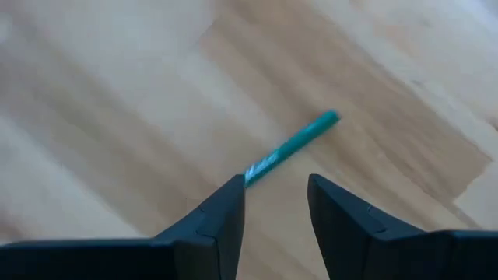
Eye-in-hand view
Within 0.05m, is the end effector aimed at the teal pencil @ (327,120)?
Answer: Yes
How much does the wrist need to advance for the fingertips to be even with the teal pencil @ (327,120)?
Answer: Roughly 0.046m
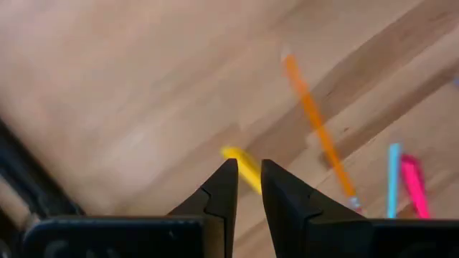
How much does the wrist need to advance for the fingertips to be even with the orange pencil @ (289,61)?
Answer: Roughly 0.139m
